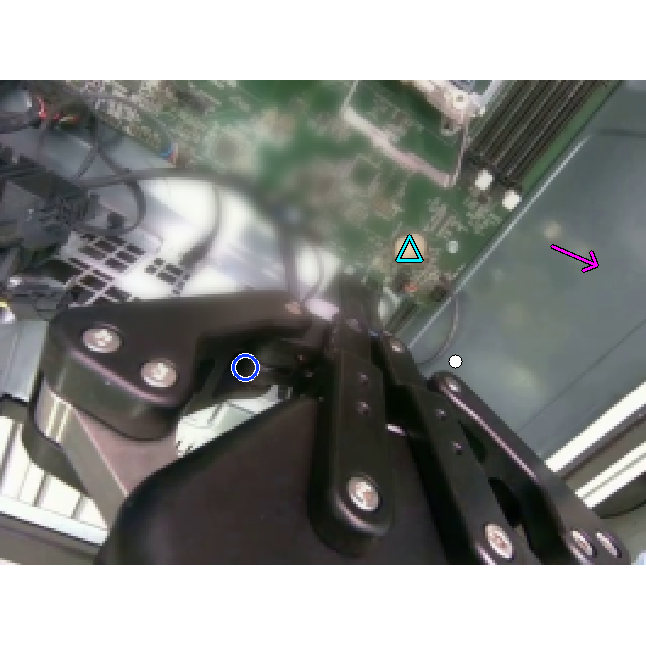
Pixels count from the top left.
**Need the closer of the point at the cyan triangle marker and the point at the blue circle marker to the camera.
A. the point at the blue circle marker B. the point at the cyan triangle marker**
A. the point at the blue circle marker

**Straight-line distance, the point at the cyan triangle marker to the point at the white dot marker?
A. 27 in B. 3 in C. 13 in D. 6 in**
B. 3 in

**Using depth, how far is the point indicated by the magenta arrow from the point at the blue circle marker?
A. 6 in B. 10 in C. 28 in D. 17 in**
A. 6 in

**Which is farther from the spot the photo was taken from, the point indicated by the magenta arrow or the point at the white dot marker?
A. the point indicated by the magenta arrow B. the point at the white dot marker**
B. the point at the white dot marker

